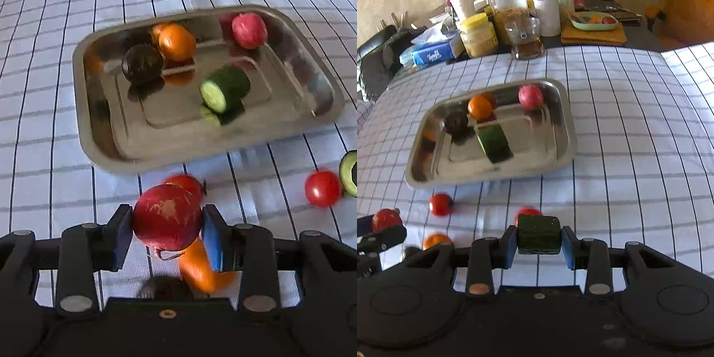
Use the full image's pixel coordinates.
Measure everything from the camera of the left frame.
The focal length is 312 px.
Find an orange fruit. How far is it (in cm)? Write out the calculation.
Location: (177, 41)
Opposite edges: (158, 42), (195, 42)
Size in the image = 195 − 158 = 37 px
True size ≈ 3.9 cm
Depth = focal length × true size / size in the image = 312 × 3.9 / 37 = 32.9 cm
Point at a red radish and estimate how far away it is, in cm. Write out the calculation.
Location: (167, 217)
Opposite edges: (165, 250), (169, 183)
Size in the image = √((169 − 165)² + (250 − 183)²) = 67 px
True size ≈ 3.3 cm
Depth = focal length × true size / size in the image = 312 × 3.3 / 67 = 15.4 cm
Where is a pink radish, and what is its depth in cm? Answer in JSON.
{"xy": [248, 29], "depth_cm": 32.7}
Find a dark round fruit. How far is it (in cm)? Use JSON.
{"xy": [143, 64], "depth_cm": 31.1}
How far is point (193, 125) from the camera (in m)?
0.301
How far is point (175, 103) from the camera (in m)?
0.316
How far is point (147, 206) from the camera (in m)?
0.145
